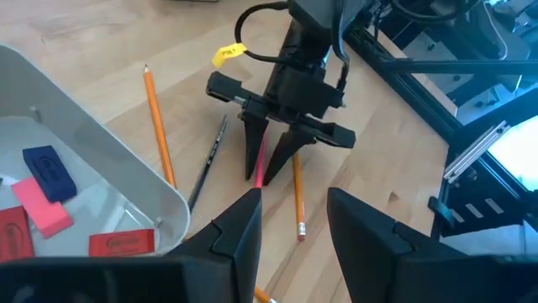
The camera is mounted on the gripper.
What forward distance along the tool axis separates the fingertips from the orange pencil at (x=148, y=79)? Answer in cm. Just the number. 23.1
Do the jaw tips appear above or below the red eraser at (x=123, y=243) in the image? above
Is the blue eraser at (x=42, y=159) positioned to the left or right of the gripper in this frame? left
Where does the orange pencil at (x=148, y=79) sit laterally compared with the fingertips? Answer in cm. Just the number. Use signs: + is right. -15.5
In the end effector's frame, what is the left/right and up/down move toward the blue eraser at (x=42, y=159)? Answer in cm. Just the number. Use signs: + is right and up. [-20.4, -2.7]
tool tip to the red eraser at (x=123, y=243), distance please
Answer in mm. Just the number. 192
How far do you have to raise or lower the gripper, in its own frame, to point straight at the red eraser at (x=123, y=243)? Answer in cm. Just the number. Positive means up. -9.6
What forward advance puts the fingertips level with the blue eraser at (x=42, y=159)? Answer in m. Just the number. 0.115
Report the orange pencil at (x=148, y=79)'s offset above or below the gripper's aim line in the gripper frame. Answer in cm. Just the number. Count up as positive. 2.9
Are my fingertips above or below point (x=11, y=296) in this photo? above
